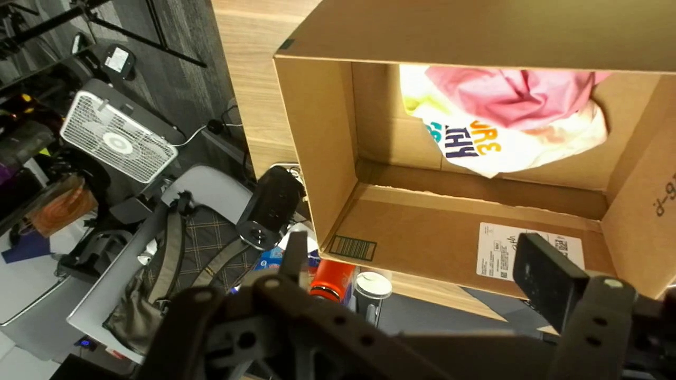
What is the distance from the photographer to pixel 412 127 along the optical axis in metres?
0.727

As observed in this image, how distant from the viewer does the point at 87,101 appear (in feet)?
6.552

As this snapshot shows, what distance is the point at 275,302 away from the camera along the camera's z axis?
105 millimetres

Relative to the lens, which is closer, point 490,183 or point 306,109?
point 306,109

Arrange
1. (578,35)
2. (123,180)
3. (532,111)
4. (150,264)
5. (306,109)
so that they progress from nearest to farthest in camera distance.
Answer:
(578,35)
(306,109)
(532,111)
(150,264)
(123,180)

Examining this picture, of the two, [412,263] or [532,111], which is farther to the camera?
[412,263]

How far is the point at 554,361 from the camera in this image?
77 mm

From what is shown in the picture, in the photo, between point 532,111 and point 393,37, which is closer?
point 393,37

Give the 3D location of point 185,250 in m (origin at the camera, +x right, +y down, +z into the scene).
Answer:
(-0.610, 0.233, 1.534)

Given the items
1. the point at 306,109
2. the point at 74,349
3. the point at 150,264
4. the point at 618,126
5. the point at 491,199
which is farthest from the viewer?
the point at 74,349

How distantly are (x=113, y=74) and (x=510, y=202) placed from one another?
6.657ft

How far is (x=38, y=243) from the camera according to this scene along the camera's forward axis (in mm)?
3245

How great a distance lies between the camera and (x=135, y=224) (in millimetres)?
1669

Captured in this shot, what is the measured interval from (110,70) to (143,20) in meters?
0.422

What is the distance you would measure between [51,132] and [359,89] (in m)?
2.407

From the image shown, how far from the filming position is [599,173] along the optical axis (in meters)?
0.672

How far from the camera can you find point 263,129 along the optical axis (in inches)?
34.11

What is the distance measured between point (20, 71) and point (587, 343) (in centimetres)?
277.9

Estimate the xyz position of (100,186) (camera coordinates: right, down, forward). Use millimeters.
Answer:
(-1774, -41, 2869)

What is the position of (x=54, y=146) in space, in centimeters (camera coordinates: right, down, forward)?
(-194.1, -31.1, 263.4)

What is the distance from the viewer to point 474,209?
2.229 feet

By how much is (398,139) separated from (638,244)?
409mm

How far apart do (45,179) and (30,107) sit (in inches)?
27.48
